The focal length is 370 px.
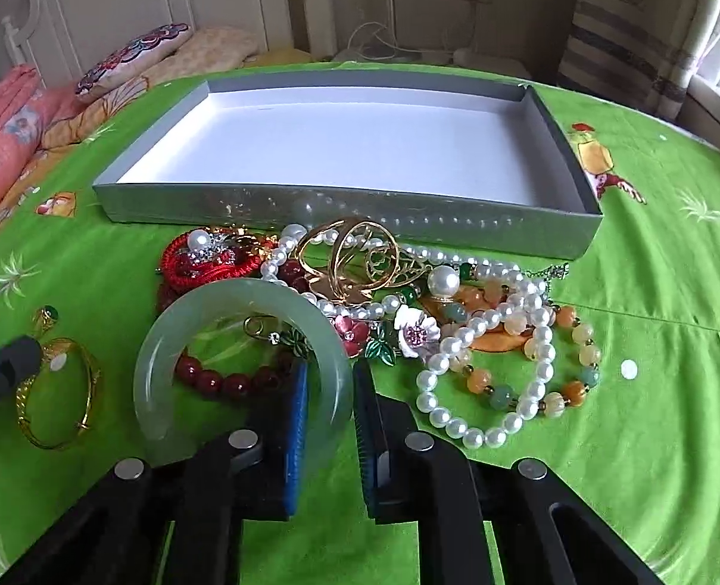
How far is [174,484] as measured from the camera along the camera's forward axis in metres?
0.066

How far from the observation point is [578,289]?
15.8 cm

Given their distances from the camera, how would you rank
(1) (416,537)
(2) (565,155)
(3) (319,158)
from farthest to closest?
(3) (319,158), (2) (565,155), (1) (416,537)

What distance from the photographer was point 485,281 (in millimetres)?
153

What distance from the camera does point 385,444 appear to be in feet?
0.257

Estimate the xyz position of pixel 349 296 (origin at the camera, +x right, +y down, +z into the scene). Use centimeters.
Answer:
(-0.4, 0.2, 15.1)

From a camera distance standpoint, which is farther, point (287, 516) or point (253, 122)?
point (253, 122)

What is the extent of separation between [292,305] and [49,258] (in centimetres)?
20.4

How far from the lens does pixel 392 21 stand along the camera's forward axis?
0.766 metres

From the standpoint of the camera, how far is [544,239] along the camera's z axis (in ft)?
0.528

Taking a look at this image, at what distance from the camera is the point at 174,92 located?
0.352 m

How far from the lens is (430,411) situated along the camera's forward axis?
0.412 ft

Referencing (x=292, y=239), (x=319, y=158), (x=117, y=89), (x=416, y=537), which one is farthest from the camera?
(x=117, y=89)

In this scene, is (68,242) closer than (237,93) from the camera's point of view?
Yes

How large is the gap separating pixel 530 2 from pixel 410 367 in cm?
104.4

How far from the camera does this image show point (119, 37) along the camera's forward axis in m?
0.851

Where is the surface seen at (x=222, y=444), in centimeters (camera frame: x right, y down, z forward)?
(-3.0, 3.4, 7.2)

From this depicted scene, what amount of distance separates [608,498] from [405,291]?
12.3cm

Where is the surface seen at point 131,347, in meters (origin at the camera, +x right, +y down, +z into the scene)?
(-0.106, 0.027, 0.147)

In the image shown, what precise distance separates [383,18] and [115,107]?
72.5 centimetres

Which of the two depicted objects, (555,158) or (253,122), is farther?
(253,122)

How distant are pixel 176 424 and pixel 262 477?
75 millimetres

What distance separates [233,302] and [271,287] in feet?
0.048
